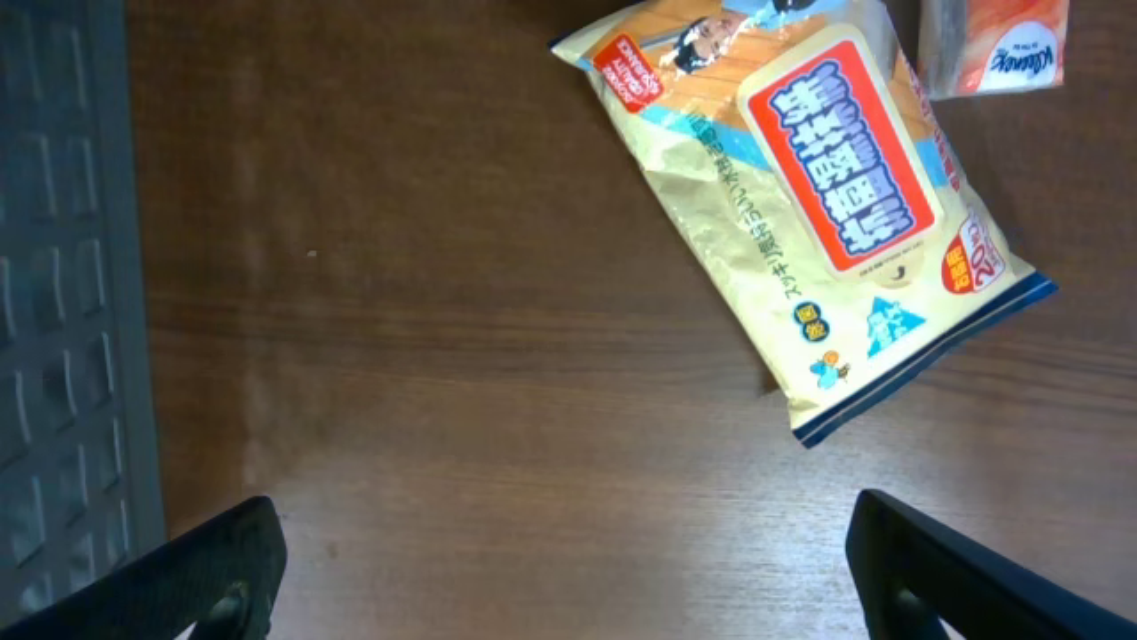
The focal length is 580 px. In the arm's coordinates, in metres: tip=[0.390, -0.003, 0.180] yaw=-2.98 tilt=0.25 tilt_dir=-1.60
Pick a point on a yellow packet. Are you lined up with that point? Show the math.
Yellow packet: pixel (759, 91)
Where the gripper would land: (550, 309)
Gap right in the image ≈ 0.084 m
Gap up in the image ≈ 0.096 m
Image right, in the arm's axes = (cos(yaw), sin(yaw)) = (cos(-2.98), sin(-2.98)) = (-0.987, -0.161)
Image up, in the arm's axes = (-sin(yaw), cos(yaw)) = (0.161, -0.987)
Move = gap right × image right + gap up × image up = 0.084 × (-0.987, -0.161) + 0.096 × (0.161, -0.987) = (-0.067, -0.108) m
Goal = tip + move = (0.390, -0.003) + (-0.067, -0.108) = (0.323, -0.111) m
Length of the move = √((-0.067)² + (-0.108)²) = 0.127 m
Lined up (within 0.02 m)? 0.127 ≥ 0.02, so no
